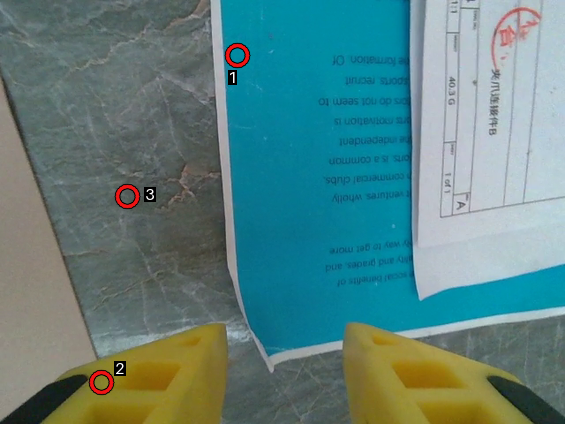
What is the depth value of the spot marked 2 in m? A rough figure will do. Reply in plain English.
Roughly 0.06 m.
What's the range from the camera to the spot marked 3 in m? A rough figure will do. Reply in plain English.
Depth: 0.11 m.
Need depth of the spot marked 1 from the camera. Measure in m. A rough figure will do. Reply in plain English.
The depth is 0.10 m.
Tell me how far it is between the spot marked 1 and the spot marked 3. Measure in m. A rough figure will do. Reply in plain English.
That's roughly 0.05 m.
